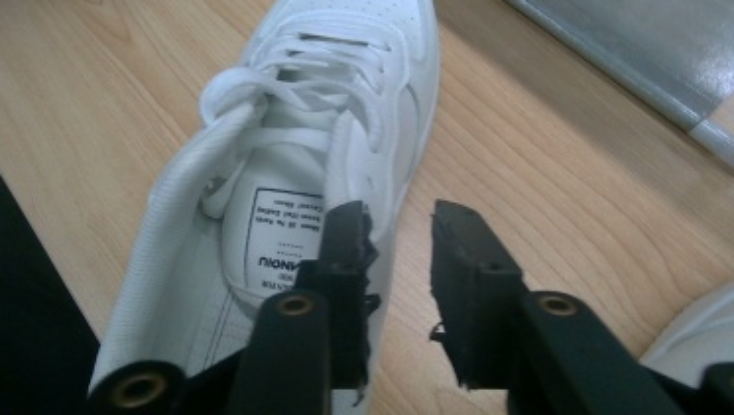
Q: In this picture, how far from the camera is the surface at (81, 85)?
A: ~252 mm.
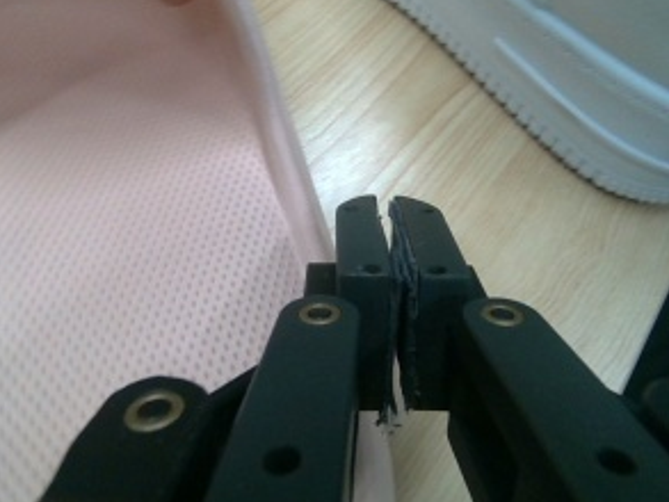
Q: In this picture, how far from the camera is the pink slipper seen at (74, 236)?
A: ~135 mm.
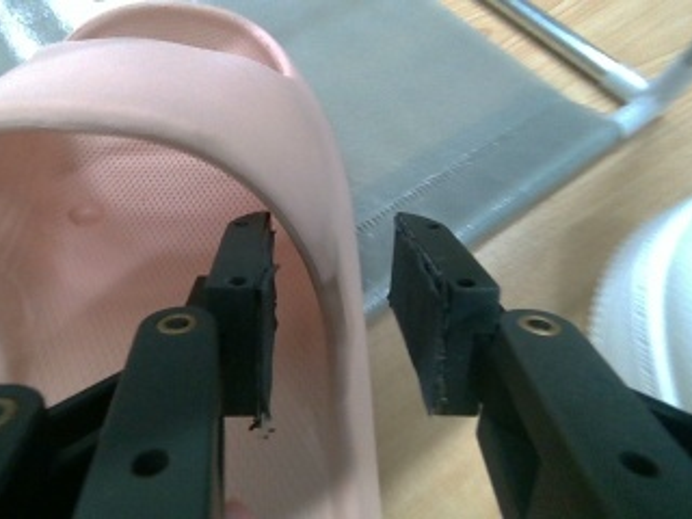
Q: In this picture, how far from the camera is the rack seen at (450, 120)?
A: ~202 mm.
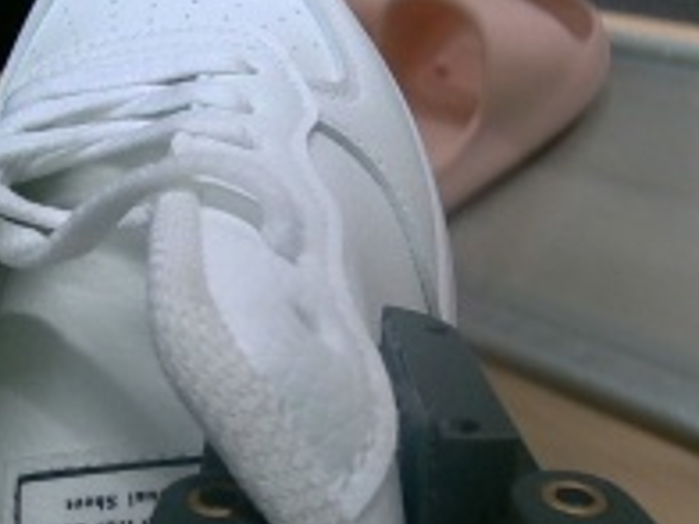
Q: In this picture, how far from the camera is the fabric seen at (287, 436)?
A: ~72 mm.
